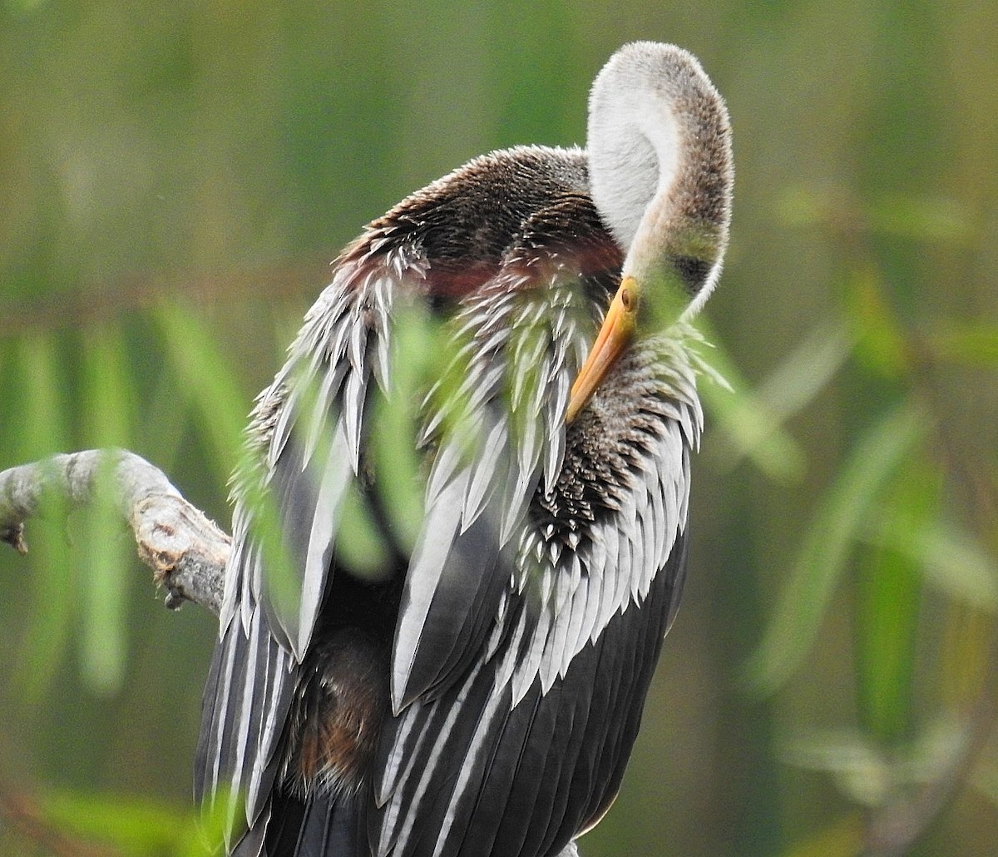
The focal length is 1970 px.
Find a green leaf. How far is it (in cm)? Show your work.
Location: (51, 517)
Edge pixels: (40, 699), (43, 334)
Size in pixels = √((43 - 40)² + (699 - 334)²) = 365 px
True size ≈ 12.5 cm
Depth = focal length · true size / size in pixels = 1970 · 12.5 / 365 = 67.5 cm
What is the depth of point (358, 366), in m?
0.899
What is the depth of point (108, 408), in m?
0.666
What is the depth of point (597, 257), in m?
0.982
